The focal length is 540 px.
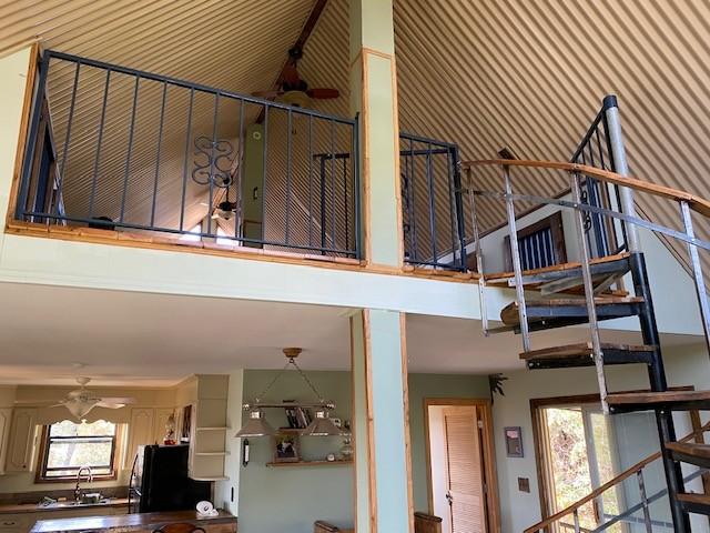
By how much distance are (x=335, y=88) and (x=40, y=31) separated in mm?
3944

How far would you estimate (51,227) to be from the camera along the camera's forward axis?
2590mm

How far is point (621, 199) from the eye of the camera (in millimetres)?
3191

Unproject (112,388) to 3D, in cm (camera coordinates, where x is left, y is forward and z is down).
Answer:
(424, 949, 213)

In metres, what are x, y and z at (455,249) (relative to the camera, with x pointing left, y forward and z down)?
(-0.74, 3.99, -0.13)

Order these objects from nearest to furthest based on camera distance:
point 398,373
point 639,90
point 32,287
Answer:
point 32,287, point 398,373, point 639,90

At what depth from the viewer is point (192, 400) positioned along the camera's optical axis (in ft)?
23.6

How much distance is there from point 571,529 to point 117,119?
6.15m

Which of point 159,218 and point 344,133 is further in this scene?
point 159,218

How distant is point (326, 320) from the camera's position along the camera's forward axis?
11.4ft

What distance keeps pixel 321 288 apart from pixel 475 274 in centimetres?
106

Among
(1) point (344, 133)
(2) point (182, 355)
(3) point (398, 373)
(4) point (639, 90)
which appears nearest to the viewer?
(3) point (398, 373)

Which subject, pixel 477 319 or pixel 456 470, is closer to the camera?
pixel 477 319

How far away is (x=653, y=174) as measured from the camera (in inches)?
168

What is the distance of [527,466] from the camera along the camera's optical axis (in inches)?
251

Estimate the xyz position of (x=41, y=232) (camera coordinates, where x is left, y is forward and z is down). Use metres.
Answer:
(1.49, 2.58, -0.16)

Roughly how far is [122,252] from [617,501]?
5.15 m

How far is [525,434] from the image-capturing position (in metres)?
6.46

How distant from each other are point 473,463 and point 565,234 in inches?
145

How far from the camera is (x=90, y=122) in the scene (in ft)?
14.9

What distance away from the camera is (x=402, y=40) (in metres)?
5.35

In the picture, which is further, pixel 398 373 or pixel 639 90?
pixel 639 90

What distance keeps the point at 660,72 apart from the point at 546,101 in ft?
3.16
